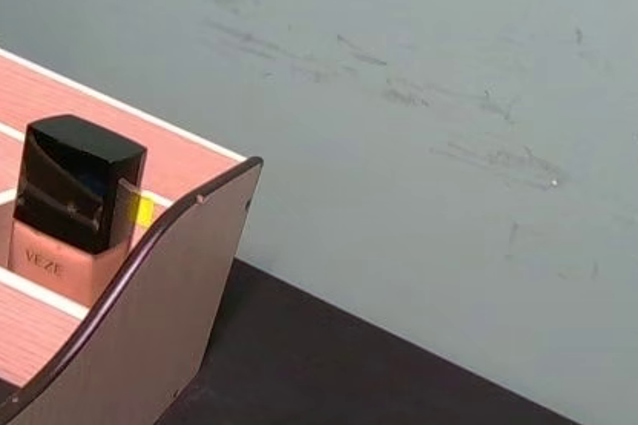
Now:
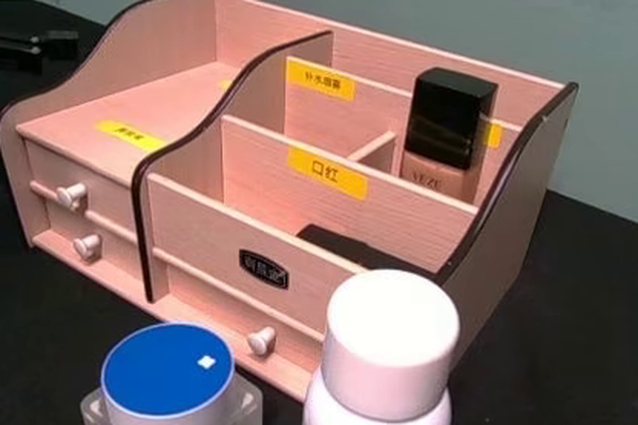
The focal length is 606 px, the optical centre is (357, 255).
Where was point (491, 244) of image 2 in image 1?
[119, 356]
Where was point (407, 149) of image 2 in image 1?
[16, 218]
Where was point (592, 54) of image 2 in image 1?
[306, 128]
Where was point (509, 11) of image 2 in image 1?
[222, 67]
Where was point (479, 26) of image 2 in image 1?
[189, 78]
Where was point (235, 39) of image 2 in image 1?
out of view
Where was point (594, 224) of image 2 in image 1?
[298, 311]
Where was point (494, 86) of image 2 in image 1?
[142, 150]
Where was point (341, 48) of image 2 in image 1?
out of view
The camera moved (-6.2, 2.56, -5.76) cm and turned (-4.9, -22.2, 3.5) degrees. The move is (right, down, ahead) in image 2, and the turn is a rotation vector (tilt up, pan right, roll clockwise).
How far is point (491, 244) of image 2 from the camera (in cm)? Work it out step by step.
Same point in image 1: (119, 356)
Lens distortion: small
Without the rotation = (119, 356) rotated by (4.9, 22.2, -3.5) degrees = (371, 304)
Shift in x = 371 - 491 = -120 px
Pixels from centre = 371 - 357 = 14 px
Depth = (focal length * move right - pixels from centre * move ahead) / shift = (606 * (-6.2) - 14 * (-5.76)) / (-120) = (-3757.2 - (-80.64)) / (-120) = -3676.56 / (-120) = 30.6 cm
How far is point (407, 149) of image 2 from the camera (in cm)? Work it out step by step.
Same point in image 1: (16, 218)
Lens distortion: small
Without the rotation = (16, 218) rotated by (4.9, 22.2, -3.5) degrees = (277, 185)
Shift in x = 277 - 407 = -130 px
Pixels from centre = 277 - 357 = -80 px
Depth = (focal length * move right - pixels from centre * move ahead) / shift = (606 * (-6.2) - (-80) * (-5.76)) / (-130) = (-3757.2 - 460.8) / (-130) = -4218 / (-130) = 32.4 cm
